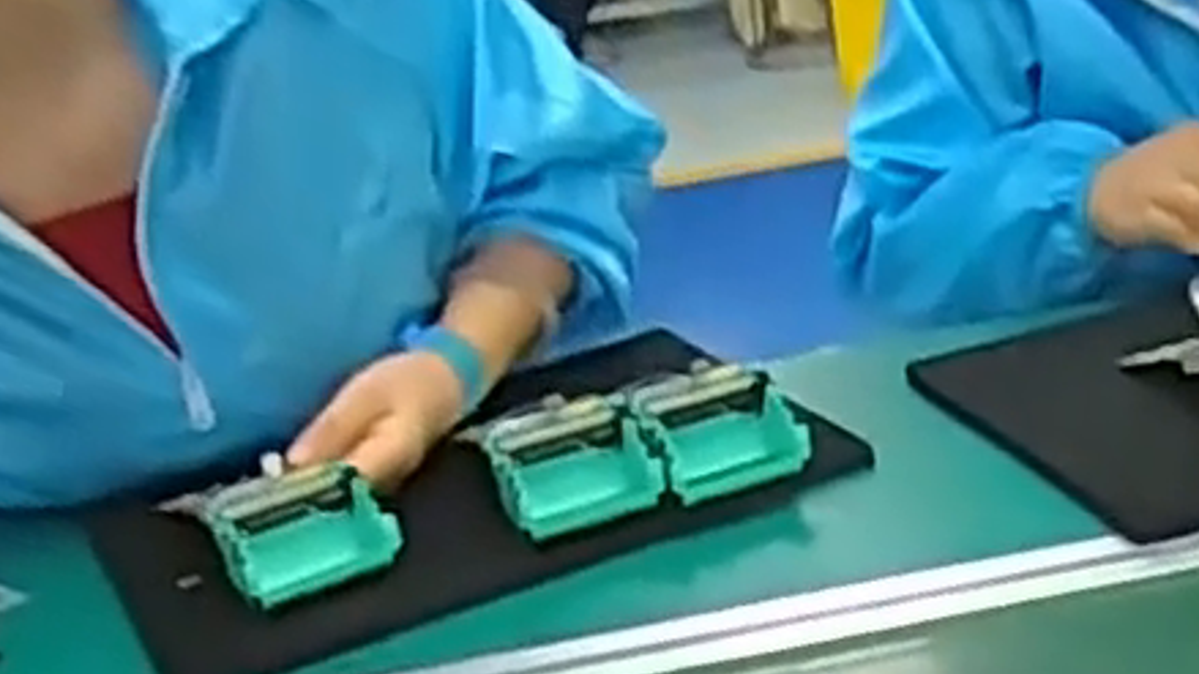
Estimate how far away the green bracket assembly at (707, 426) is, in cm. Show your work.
Opposite edges: (665, 477), (807, 424)
Actual size ≈ 7.2 cm
Size in pixels = √((807 - 665)² + (477 - 424)²) = 152 px
Focal length ≈ 1790 px
Depth = focal length × actual size / size in pixels = 1790 × 7.2 / 152 = 84.8 cm
